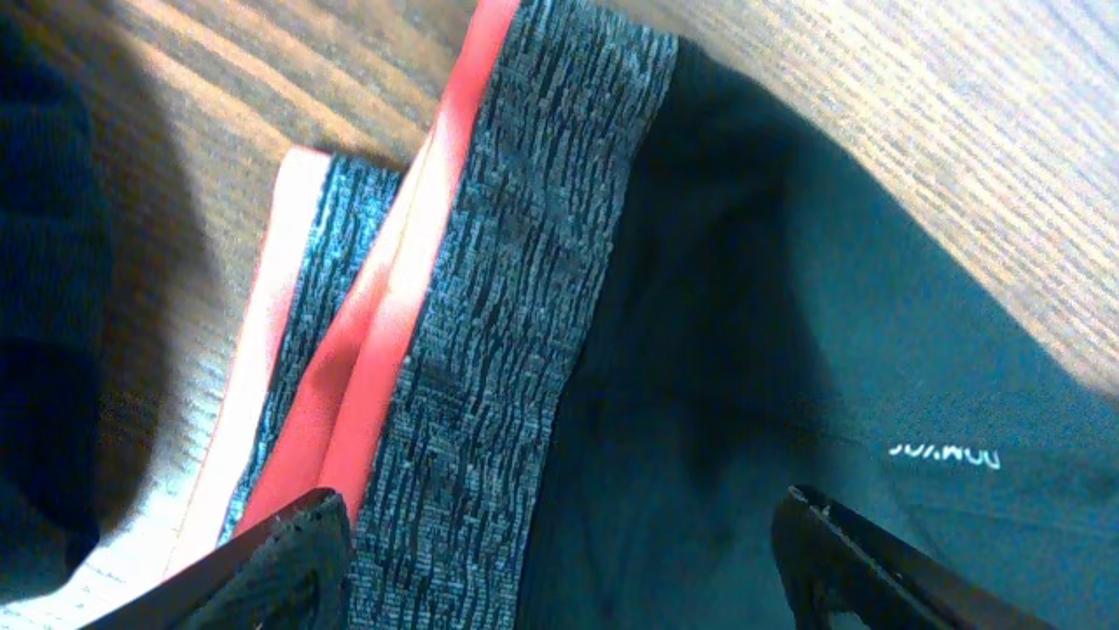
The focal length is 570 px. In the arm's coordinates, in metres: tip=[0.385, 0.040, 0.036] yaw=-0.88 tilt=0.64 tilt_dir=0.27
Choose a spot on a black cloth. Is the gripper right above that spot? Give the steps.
Black cloth: at (53, 202)
Where the gripper would land: (513, 480)
Gap right in the image ≈ -0.088 m
Gap up in the image ≈ 0.054 m
Image right, in the arm's axes = (cos(yaw), sin(yaw)) = (cos(-0.88), sin(-0.88)) = (0.637, -0.771)
Image up, in the arm's axes = (-sin(yaw), cos(yaw)) = (0.771, 0.637)
Move = gap right × image right + gap up × image up = -0.088 × (0.637, -0.771) + 0.054 × (0.771, 0.637) = (-0.014, 0.102) m
New position = tip + move = (0.385, 0.040) + (-0.014, 0.102) = (0.371, 0.142) m
Distance to move = √((-0.014)² + 0.102²) = 0.103 m
Lined up (within 0.02 m)? 0.103 ≥ 0.02, so no
